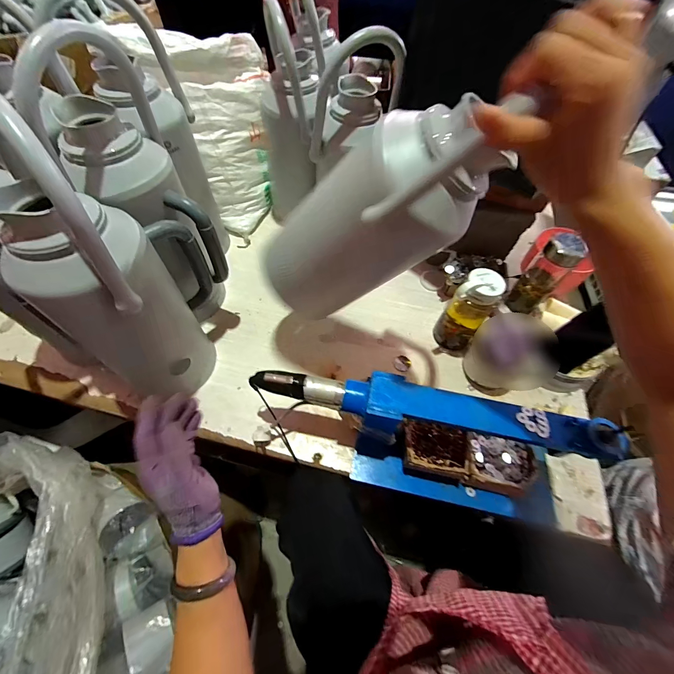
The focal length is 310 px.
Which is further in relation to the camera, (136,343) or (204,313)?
(204,313)

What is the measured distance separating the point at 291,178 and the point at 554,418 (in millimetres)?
707

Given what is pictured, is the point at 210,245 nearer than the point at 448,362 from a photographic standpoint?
Yes

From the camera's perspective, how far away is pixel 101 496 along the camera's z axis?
0.598 meters

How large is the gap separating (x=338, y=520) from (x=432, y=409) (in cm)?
25.4

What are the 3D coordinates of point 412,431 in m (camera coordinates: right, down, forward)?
(0.134, 0.170, 0.558)

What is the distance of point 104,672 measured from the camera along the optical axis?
0.452 m

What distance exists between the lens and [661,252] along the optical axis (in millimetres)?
243

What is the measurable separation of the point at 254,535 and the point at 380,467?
2.123ft

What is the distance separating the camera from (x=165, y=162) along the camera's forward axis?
48.7 centimetres

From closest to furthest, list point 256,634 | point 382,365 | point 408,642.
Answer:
point 408,642, point 382,365, point 256,634

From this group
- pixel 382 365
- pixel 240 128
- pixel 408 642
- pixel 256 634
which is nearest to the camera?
pixel 408 642

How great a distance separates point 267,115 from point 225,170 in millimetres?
181

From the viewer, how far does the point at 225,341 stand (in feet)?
2.257

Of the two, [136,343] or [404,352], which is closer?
[136,343]

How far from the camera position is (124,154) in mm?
447

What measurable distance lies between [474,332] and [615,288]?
1.229ft

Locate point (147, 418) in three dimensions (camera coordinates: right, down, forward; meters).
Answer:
(-0.218, 0.093, 0.358)

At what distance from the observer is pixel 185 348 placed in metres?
0.542

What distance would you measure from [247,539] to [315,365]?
0.645 meters

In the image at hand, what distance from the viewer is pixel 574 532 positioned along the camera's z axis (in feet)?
1.711

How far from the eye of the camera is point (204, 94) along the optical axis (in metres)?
0.699

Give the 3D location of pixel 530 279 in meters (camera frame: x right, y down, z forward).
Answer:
(0.440, -0.130, 0.709)
